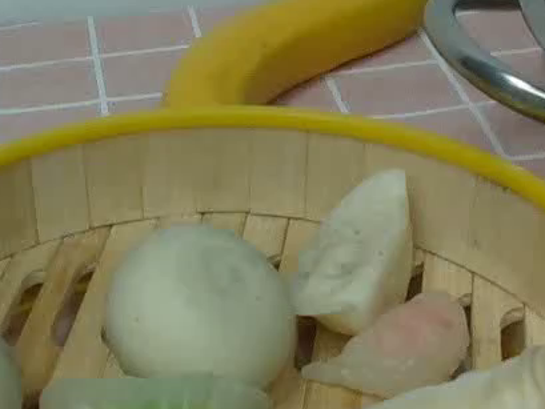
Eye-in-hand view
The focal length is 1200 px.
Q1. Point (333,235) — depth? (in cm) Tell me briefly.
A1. The distance between the lens and point (333,235) is 37.0 centimeters.

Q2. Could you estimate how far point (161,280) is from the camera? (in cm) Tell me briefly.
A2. From the viewpoint of this photo, point (161,280) is 32.4 centimeters away.

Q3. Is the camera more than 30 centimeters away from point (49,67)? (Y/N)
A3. Y

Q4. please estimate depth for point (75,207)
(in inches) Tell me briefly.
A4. From the viewpoint of this photo, point (75,207) is 15.3 inches away.

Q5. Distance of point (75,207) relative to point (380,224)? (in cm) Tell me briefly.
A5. From point (380,224) to point (75,207) it is 9.7 centimeters.

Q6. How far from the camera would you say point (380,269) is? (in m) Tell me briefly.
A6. In camera coordinates, point (380,269) has a depth of 0.353 meters.

